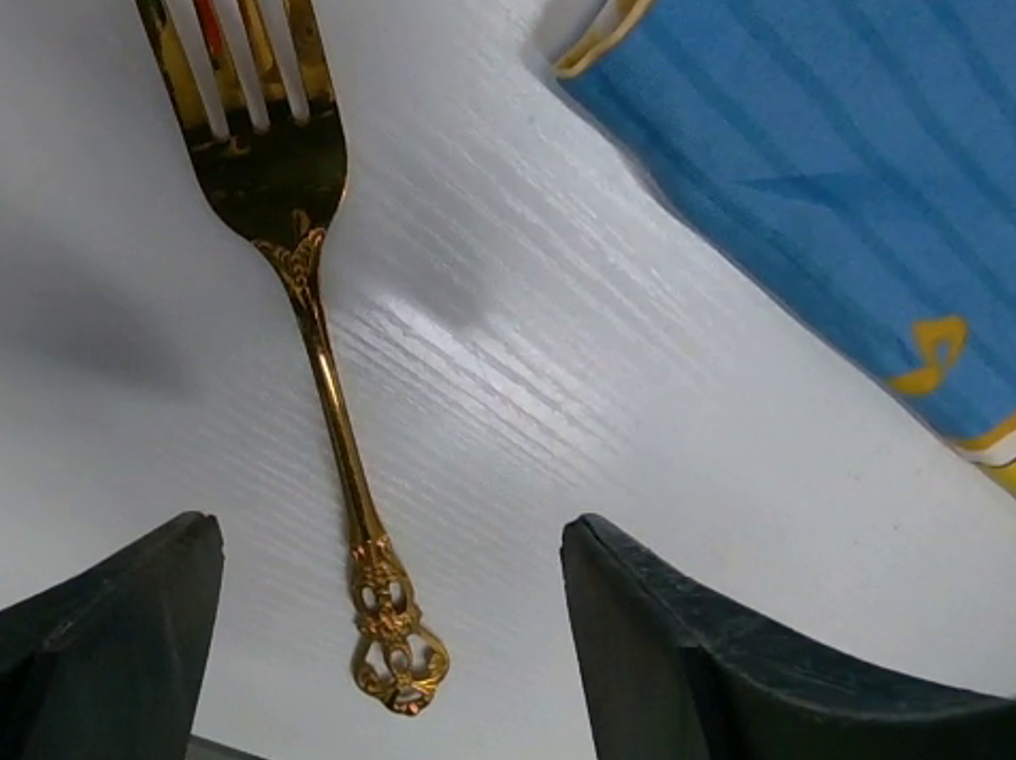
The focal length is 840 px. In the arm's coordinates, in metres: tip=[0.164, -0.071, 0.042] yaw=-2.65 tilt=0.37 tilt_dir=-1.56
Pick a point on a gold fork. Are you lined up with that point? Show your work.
Gold fork: at (273, 179)
Going straight down, the gripper lands at: (366, 425)
Error right in the picture ≈ -0.014 m
Error up in the picture ≈ 0.054 m
Picture right, in the arm's axes = (cos(yaw), sin(yaw)) = (cos(-2.65), sin(-2.65)) = (-0.882, -0.472)
Picture up, in the arm's axes = (-sin(yaw), cos(yaw)) = (0.472, -0.882)
Move = error right * picture right + error up * picture up = -0.014 * (-0.882, -0.472) + 0.054 * (0.472, -0.882) = (0.038, -0.041) m
New position = tip + move = (0.164, -0.071) + (0.038, -0.041) = (0.202, -0.112) m
Distance to move = sqrt(0.038^2 + (-0.041)^2) = 0.056 m
Lined up (within 0.02 m)? 0.056 >= 0.02, so no
